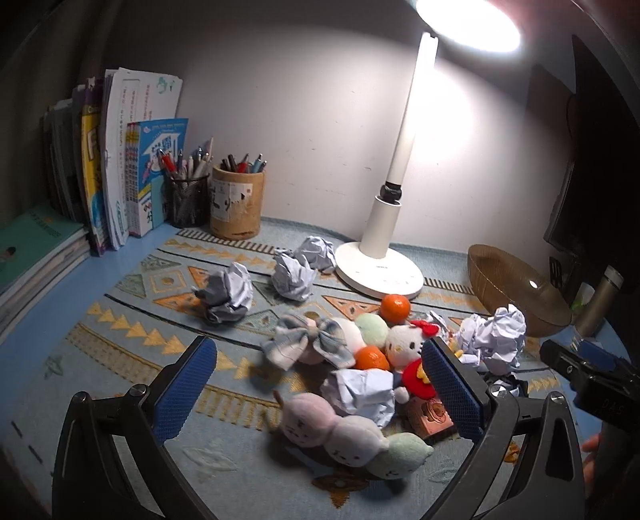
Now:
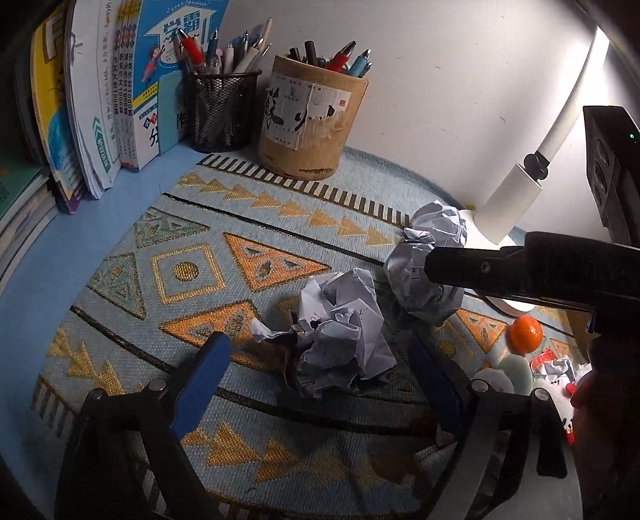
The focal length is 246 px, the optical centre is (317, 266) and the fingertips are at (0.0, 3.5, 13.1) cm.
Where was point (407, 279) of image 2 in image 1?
[275, 275]
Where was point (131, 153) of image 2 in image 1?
[136, 226]
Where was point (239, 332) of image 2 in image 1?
[189, 302]
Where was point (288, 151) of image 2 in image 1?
[224, 223]
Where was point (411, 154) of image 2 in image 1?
[311, 213]
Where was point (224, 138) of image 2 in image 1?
[191, 219]
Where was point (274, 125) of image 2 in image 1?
[215, 209]
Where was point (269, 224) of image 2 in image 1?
[212, 262]
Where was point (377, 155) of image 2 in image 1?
[288, 219]
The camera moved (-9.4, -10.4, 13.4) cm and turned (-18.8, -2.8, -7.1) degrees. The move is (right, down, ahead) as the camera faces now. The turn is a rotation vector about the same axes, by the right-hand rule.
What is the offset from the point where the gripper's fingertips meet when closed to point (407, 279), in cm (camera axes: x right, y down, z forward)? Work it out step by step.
Match in image 1: (275, 275)
Lens distortion: small
Corrected for the turn = (275, 275) rotated by (18.8, 2.8, 7.1) degrees = (290, 188)
Disparity in x = 290 - 407 = -117 px
Pixels from centre = 290 - 317 = -27 px
Depth = (focal length × move right - pixels from centre × move ahead) / disparity = (246 × (-9.4) - (-27) × 13.4) / (-117) = (-2312.4 - (-361.8)) / (-117) = -1950.6 / (-117) = 16.7 cm
Right of the camera ≈ 6.4 cm
Down from the camera ≈ 0.9 cm
From the fingertips = (right, down, depth) - fingertips = (6.4, 0.9, 16.7) - (0.0, 3.5, 13.1) = (6.4, -2.6, 3.6) cm
If I closed now, would that point be between the fingertips? no
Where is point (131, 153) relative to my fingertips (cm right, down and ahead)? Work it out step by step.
Match in image 1: (136, 226)
Lens distortion: too large to triangulate
Depth by eye ≈ 18.3 cm
Right of the camera ≈ -19.5 cm
Down from the camera ≈ -11.9 cm
From the fingertips = (right, down, depth) - fingertips = (-19.5, -11.9, 18.3) - (0.0, 3.5, 13.1) = (-19.5, -15.4, 5.2) cm
If I closed now, would that point be between the fingertips? no
